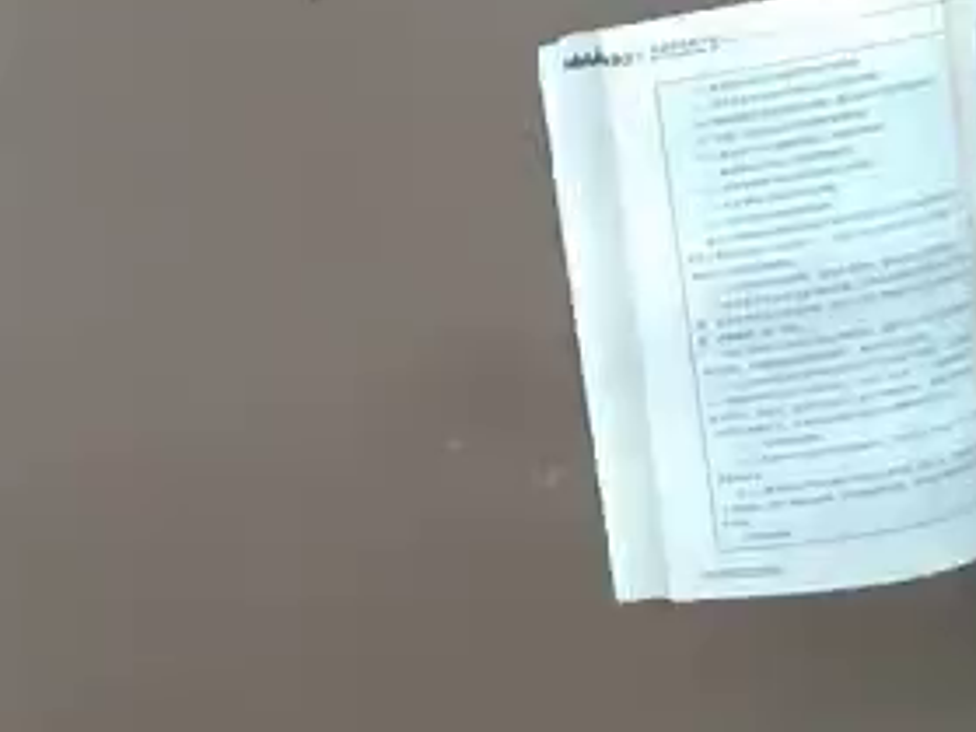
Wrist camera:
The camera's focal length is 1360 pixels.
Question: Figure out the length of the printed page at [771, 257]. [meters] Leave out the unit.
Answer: 0.236

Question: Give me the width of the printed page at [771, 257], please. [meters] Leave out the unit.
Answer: 0.158

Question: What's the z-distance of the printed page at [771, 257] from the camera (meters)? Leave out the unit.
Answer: 0.529

